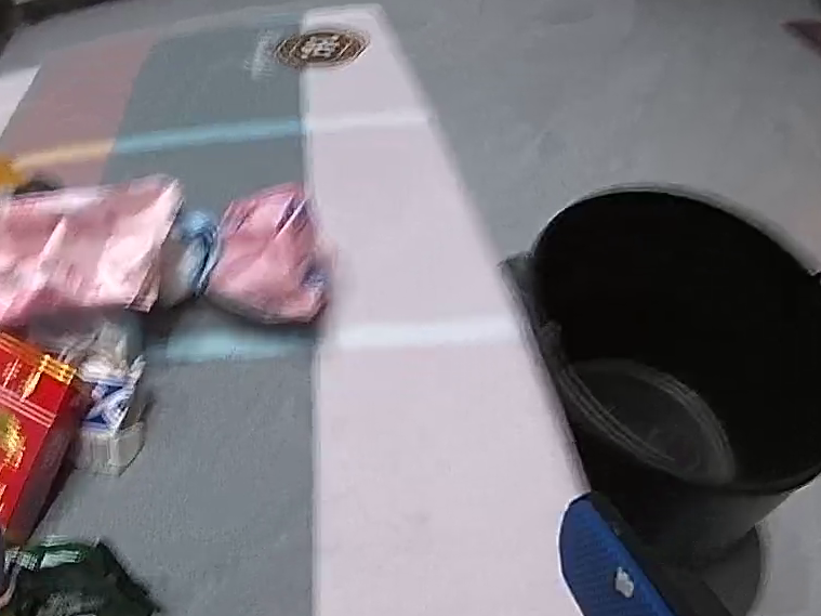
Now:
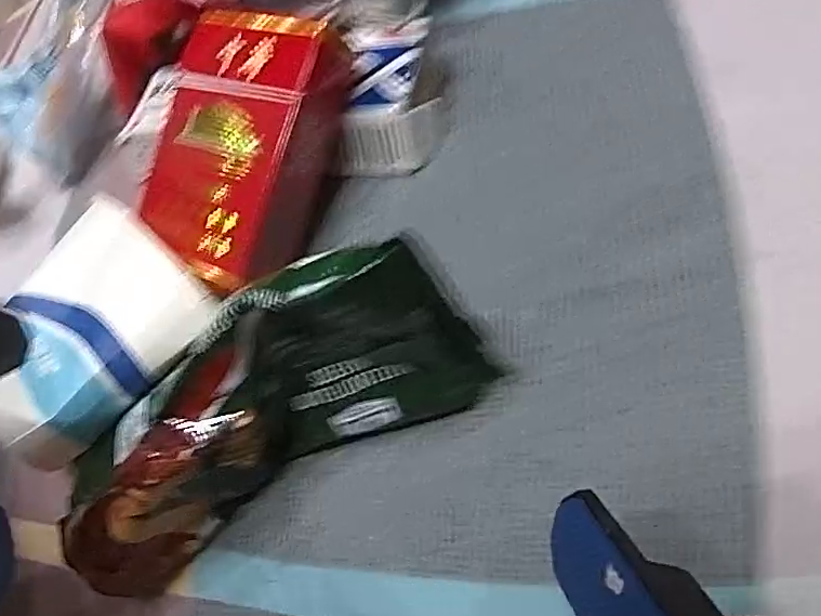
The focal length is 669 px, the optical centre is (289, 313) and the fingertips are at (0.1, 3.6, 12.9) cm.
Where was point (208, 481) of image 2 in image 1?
out of view
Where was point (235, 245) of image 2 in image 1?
[2, 509]
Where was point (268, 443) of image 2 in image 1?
out of view
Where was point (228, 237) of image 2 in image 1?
out of view
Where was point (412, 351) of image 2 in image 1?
[107, 593]
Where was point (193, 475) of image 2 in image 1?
out of view
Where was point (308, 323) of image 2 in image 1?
[47, 574]
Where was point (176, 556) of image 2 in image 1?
out of view
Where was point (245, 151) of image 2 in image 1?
[13, 449]
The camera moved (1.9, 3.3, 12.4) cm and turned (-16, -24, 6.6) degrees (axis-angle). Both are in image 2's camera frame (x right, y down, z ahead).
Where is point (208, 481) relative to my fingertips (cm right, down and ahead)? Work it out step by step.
Same point in image 1: out of view, so can't triangulate
Estimated depth ≈ 17.7 cm
Right of the camera = (x - centre x) × depth / focal length = (208 - 289) × 17.7 / 669 = -2.1 cm
Down from the camera = (y - centre y) × depth / focal length = (481 - 313) × 17.7 / 669 = 4.4 cm
Offset = (right, down, depth) - fingertips = (-2.1, 4.4, 17.7) - (0.1, 3.6, 12.9) = (-2.2, 0.8, 4.8) cm
Between the fingers? no
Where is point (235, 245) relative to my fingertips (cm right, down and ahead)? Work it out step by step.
Same point in image 1: (2, 509)
Lens distortion: too large to triangulate
Estimated depth ≈ 20.4 cm
Right of the camera = (x - centre x) × depth / focal length = (235 - 289) × 20.4 / 669 = -1.6 cm
Down from the camera = (y - centre y) × depth / focal length = (245 - 313) × 20.4 / 669 = -2.1 cm
Offset = (right, down, depth) - fingertips = (-1.6, -2.1, 20.4) - (0.1, 3.6, 12.9) = (-1.7, -5.7, 7.5) cm
Between the fingers? no
